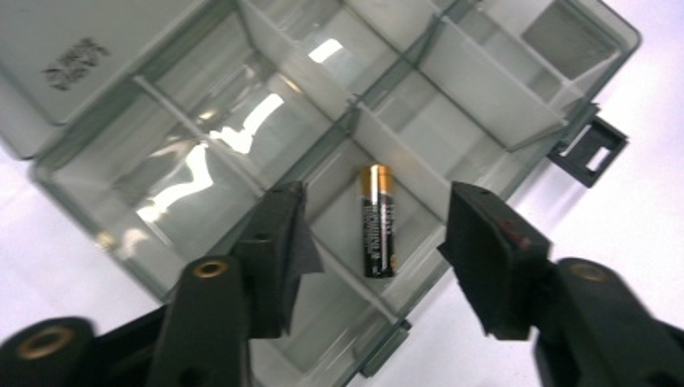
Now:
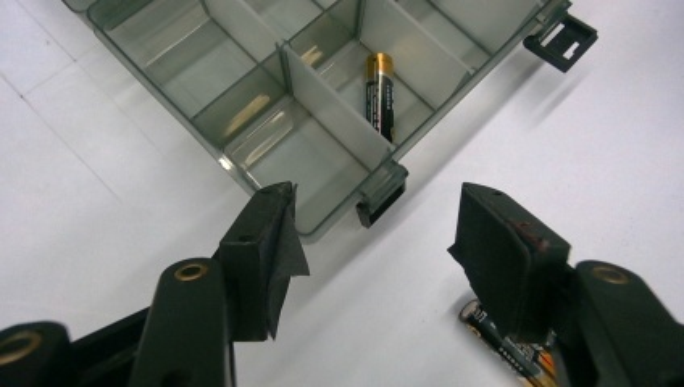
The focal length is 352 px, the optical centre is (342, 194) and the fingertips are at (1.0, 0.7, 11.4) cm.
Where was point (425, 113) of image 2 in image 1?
[429, 222]
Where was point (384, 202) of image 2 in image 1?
[380, 343]
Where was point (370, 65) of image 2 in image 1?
[365, 179]
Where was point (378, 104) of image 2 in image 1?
[377, 229]
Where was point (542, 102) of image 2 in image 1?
[559, 199]
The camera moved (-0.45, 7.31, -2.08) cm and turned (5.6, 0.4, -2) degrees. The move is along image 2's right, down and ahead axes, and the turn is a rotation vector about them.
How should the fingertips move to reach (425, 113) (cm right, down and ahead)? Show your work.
Match in image 1: (429, 222)
Lens distortion: small
Corrected for the turn = (429, 222) rotated by (-5.6, -0.4, 2) degrees = (426, 260)
Disparity in y = 260 - 113 = 147 px
Pixels from centre = 260 - 194 = 66 px
Depth = (focal length × move down - pixels from centre × move ahead) / disparity = (352 × 7.31 - 66 × (-2.08)) / 147 = (2573.12 - (-137.28)) / 147 = 2710.4 / 147 = 18.4 cm
Right of the camera = (x - centre x) × depth / focal length = (425 - 342) × 18.4 / 352 = 4.3 cm
Down from the camera = (y - centre y) × depth / focal length = (113 - 194) × 18.4 / 352 = -4.2 cm
Offset = (right, down, depth) - fingertips = (4.3, -4.2, 18.4) - (1.0, 0.7, 11.4) = (3.3, -4.9, 7.0) cm
Between the fingers? no
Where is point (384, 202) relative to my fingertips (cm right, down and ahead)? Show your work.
Match in image 1: (380, 343)
Lens distortion: small
Corrected for the turn = (380, 343) rotated by (-5.6, -0.4, 2) degrees = (373, 387)
Disparity in y = 387 - 202 = 185 px
Pixels from centre = 387 - 194 = 193 px
Depth = (focal length × move down - pixels from centre × move ahead) / disparity = (352 × 7.31 - 193 × (-2.08)) / 185 = (2573.12 - (-401.44)) / 185 = 2974.56 / 185 = 16.1 cm
Right of the camera = (x - centre x) × depth / focal length = (384 - 342) × 16.1 / 352 = 1.9 cm
Down from the camera = (y - centre y) × depth / focal length = (202 - 194) × 16.1 / 352 = 0.4 cm
Offset = (right, down, depth) - fingertips = (1.9, 0.4, 16.1) - (1.0, 0.7, 11.4) = (0.9, -0.3, 4.7) cm
Between the fingers? no
